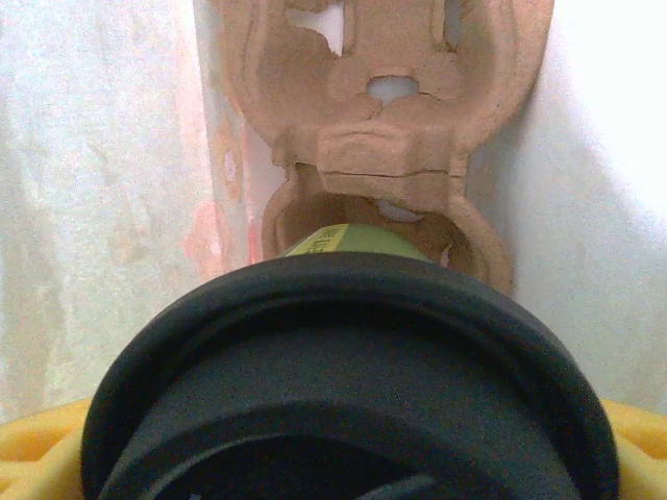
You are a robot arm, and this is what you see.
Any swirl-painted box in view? No
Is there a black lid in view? Yes
